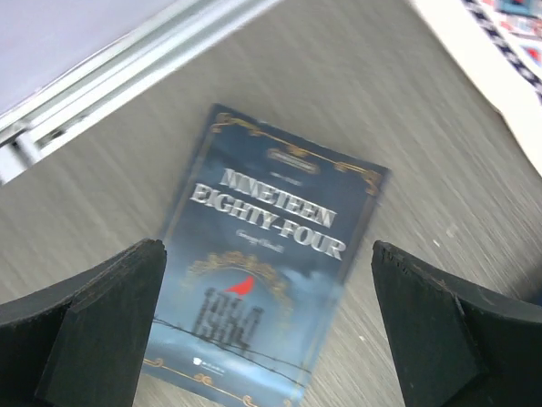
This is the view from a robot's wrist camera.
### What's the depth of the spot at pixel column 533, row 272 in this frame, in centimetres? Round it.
Depth: 30 cm.

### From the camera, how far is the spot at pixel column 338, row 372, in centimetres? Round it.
About 29 cm.

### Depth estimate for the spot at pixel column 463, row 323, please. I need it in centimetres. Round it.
Its depth is about 8 cm.

